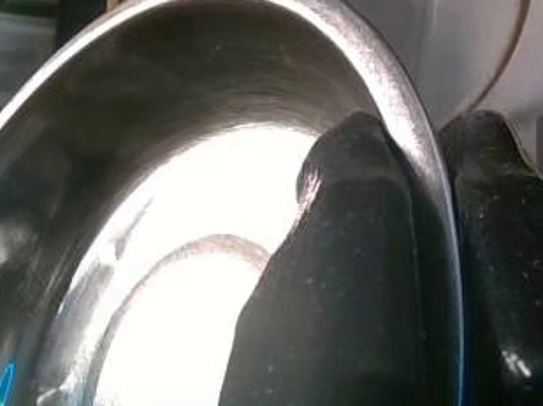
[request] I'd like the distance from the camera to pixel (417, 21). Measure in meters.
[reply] about 0.683 m
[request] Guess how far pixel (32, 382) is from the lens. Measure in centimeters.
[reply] about 18.9 cm
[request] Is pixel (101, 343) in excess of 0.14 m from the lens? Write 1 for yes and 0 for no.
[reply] 1
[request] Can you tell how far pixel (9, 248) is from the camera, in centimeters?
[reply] about 18.8 cm
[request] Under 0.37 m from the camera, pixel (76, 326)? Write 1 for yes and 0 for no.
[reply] 1
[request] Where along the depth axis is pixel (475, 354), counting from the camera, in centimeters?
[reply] about 6.6 cm
